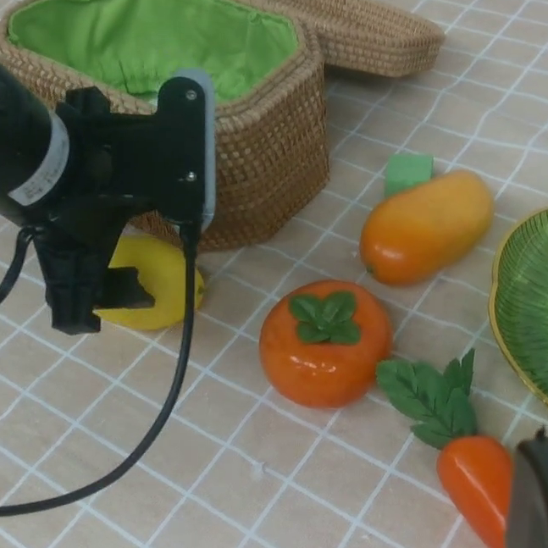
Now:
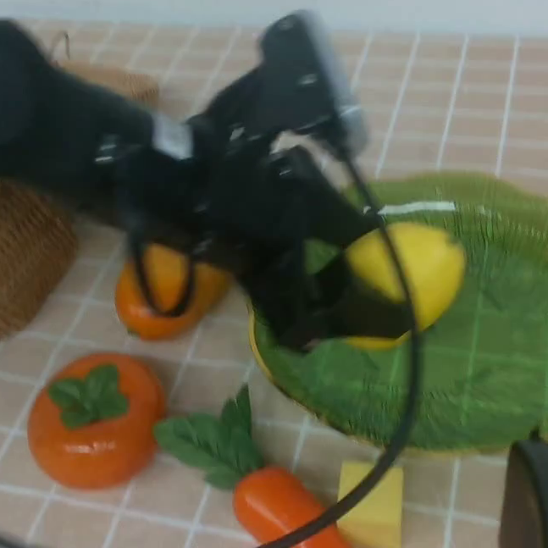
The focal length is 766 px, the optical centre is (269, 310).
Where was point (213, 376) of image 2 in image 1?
[436, 333]
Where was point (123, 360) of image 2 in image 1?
[362, 292]
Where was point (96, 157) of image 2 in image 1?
moved
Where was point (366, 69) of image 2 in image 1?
out of view
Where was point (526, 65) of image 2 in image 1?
out of view
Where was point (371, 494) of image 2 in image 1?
out of view
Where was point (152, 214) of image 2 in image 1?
moved
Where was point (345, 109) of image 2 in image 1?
moved
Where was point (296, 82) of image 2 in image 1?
moved
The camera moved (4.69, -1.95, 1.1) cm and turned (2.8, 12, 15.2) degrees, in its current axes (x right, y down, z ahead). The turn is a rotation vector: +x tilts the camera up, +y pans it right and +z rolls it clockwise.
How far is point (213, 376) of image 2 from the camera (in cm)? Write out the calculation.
Match in image 1: (436, 333)
Lens distortion: small
Without the rotation = (436, 333) rotated by (-2.8, -12, -15.2) degrees = (280, 347)
Disparity in x = 280 - 213 = 67 px
Pixels from centre = 280 - 269 = 11 px
Depth = (focal length * move right - pixels from centre * move ahead) / disparity = (766 * 4.69 - 11 * 1.1) / 67 = (3592.54 - 12.1) / 67 = 3580.44 / 67 = 53.4 cm
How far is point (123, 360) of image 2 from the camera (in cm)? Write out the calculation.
Match in image 1: (362, 292)
Lens distortion: small
Without the rotation = (362, 292) rotated by (-2.8, -12, -15.2) degrees = (200, 327)
Disparity in x = 200 - 123 = 77 px
Pixels from centre = 200 - 269 = -69 px
Depth = (focal length * move right - pixels from centre * move ahead) / disparity = (766 * 4.69 - (-69) * 1.1) / 77 = (3592.54 - (-75.9)) / 77 = 3668.44 / 77 = 47.6 cm
